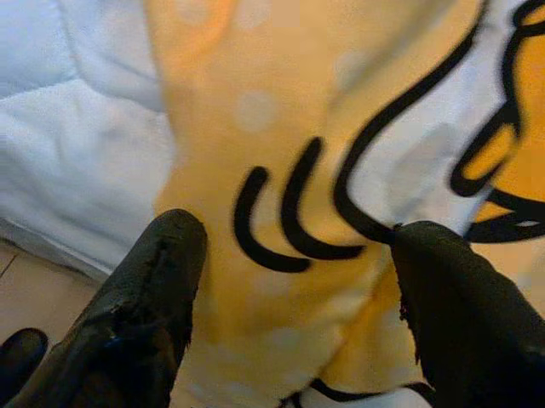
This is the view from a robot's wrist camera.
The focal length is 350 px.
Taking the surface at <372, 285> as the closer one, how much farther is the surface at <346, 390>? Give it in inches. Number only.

0.8

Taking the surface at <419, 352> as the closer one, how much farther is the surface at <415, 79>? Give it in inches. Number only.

0.9

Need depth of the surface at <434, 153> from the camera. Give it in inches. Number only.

4.2

